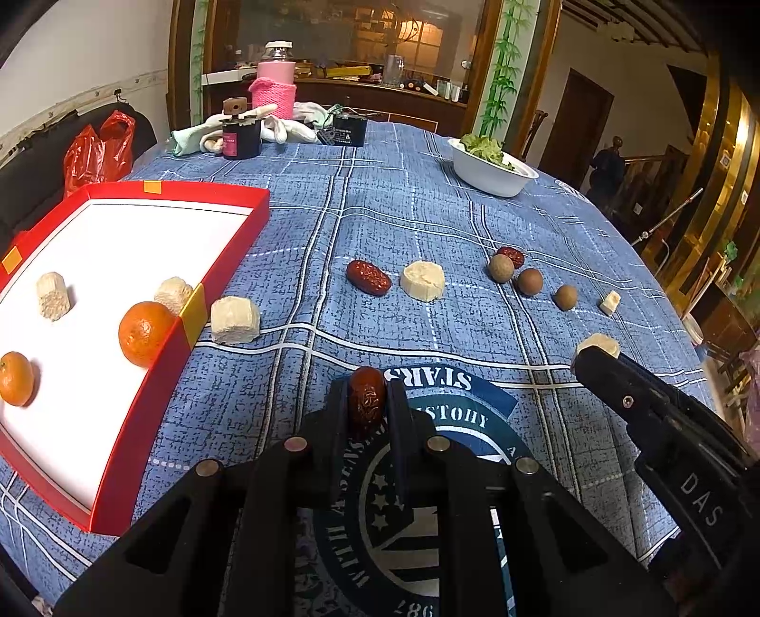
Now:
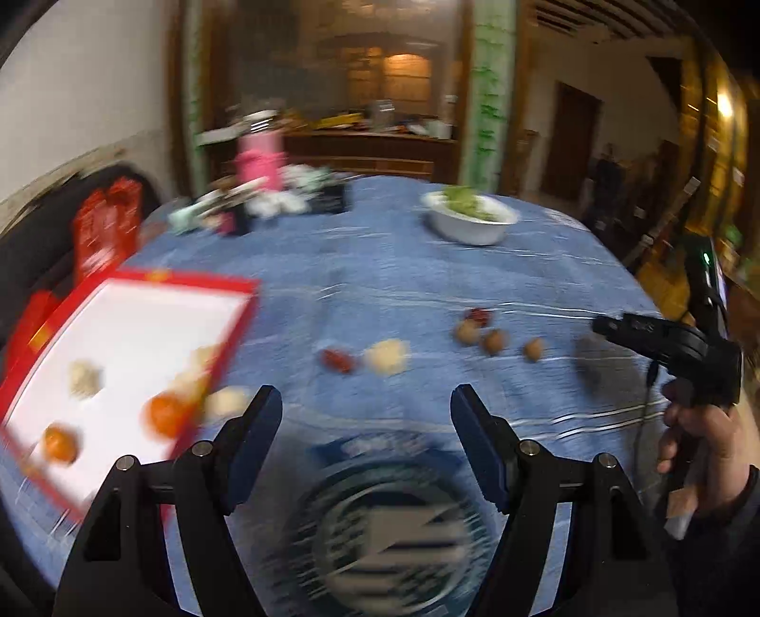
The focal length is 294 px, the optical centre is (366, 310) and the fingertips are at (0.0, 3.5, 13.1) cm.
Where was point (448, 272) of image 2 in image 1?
[472, 212]
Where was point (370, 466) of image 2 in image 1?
[411, 403]
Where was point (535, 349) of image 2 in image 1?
[568, 297]
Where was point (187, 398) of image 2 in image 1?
[177, 309]
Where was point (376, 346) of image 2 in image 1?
[408, 267]
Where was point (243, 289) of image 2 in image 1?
[252, 199]
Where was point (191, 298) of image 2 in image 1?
[188, 210]
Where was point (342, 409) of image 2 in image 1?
[370, 331]
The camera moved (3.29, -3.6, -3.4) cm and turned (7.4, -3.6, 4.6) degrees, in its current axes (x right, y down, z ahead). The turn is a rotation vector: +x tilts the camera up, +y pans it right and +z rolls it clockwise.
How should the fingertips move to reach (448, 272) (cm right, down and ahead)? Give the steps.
In image 1: (472, 212)
Lens distortion: too large to triangulate
Depth ≈ 35.1 cm
Right of the camera ≈ 10.2 cm
Down from the camera ≈ -4.8 cm
Offset = (right, down, depth) − fingertips = (10.2, -4.8, 35.1) − (0.0, 3.5, 13.1) = (10.2, -8.3, 22.0) cm
Between the fingers? no
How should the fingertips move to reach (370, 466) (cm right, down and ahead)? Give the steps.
In image 1: (411, 403)
Lens distortion: large, but it mostly cancels out here
Corrected for the turn = (411, 403) rotated by (-7.4, 3.6, -4.6) degrees = (442, 443)
Parallax in x = 442 − 370 = 72 px
Pixels from centre = 442 − 366 = 76 px
Depth = (focal length × move right − pixels from centre × move ahead) / parallax = (294 × 3.29 − 76 × (-3.4)) / 72 = (967.26 − (-258.4)) / 72 = 1225.66 / 72 = 17.0 cm
Right of the camera ≈ 0.3 cm
Down from the camera ≈ 10.1 cm
Offset = (right, down, depth) − fingertips = (0.3, 10.1, 17.0) − (0.0, 3.5, 13.1) = (0.3, 6.6, 3.9) cm
Between the fingers? no
